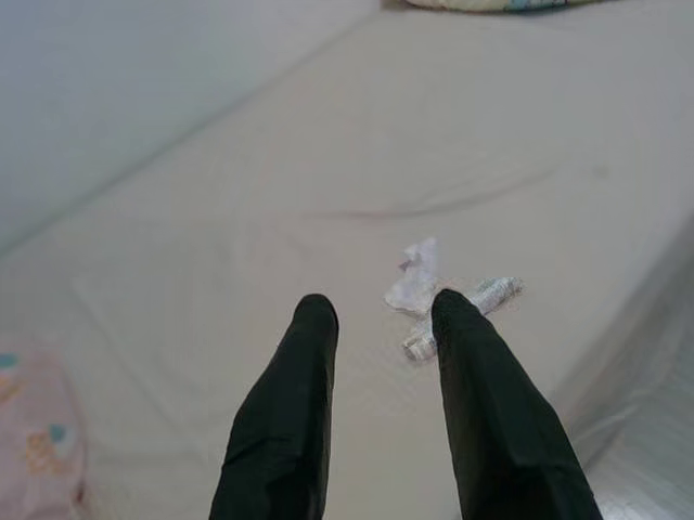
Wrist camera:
How far away does the spot at pixel [61, 343] sit from the point where this was shot? Tell me briefly. Answer: That's 61.0cm.
Could you work out the distance between the spot at pixel [61, 343] and the spot at pixel [342, 62]? Tell me briefly. Answer: Around 74.4cm, point to point.
Tell me: the spot at pixel [383, 366] or the spot at pixel [487, 160], which is nearer the camera? Tell me briefly. Answer: The closer one is the spot at pixel [383, 366].
How much distance separates the camera from the spot at pixel [342, 62]? Tell me briefly. Answer: I'd estimate 94.7cm.
What's the straight distance from the spot at pixel [383, 366] over to the spot at pixel [107, 482]? Tell me briefly. Answer: They're about 31.4cm apart.
